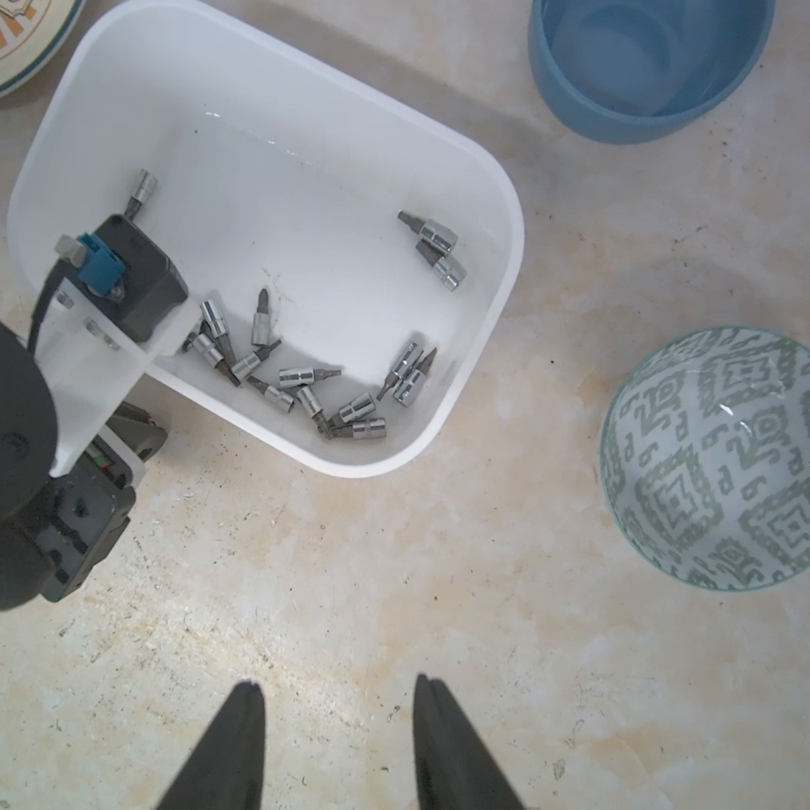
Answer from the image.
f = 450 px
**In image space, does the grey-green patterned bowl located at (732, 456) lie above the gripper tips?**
Yes.

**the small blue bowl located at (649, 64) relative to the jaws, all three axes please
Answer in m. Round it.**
0.18 m right, 0.15 m up and 0.27 m forward.

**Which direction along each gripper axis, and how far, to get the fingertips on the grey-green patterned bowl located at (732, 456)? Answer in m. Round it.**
0.22 m right, 0.04 m down and 0.16 m forward.

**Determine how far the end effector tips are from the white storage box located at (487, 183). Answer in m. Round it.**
0.22 m.

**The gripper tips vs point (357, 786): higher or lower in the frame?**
Higher.

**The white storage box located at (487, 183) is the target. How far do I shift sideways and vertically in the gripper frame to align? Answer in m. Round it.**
0.07 m right and 0.09 m up.

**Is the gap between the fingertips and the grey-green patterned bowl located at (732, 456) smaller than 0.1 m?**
No.

